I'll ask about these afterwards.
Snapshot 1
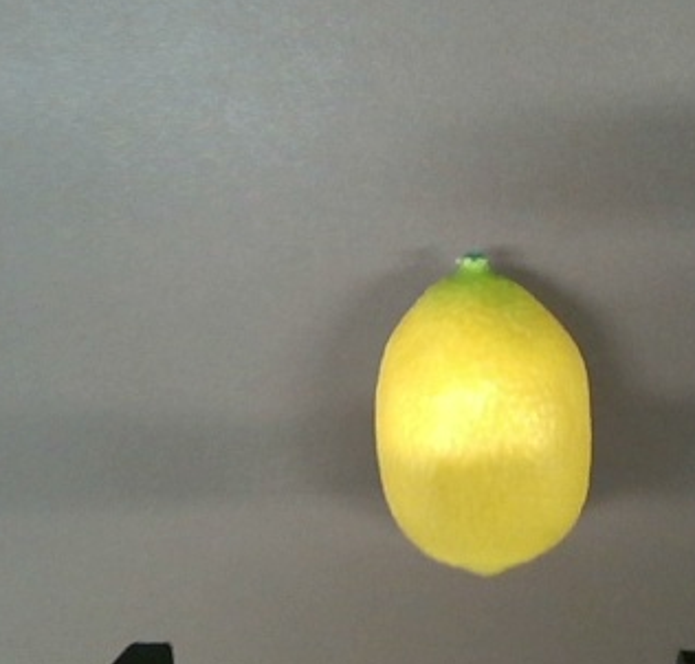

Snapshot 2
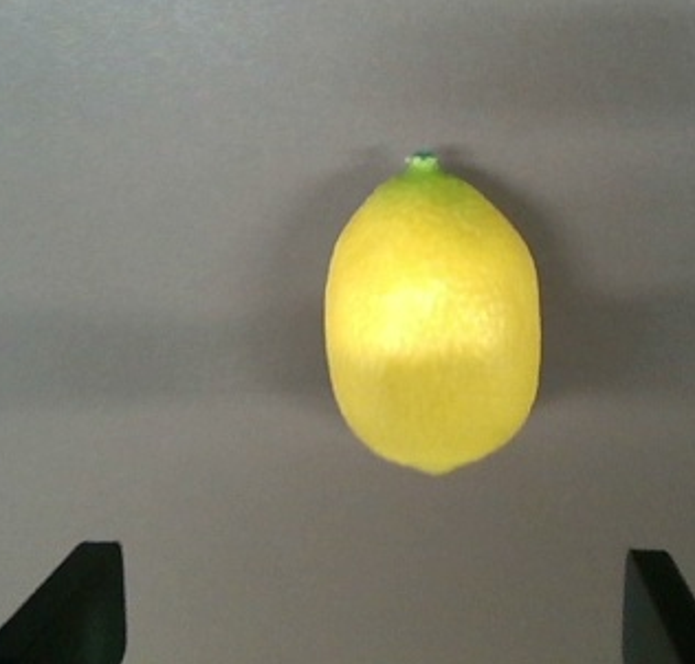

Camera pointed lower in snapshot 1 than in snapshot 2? no
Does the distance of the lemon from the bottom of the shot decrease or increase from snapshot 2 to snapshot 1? decrease
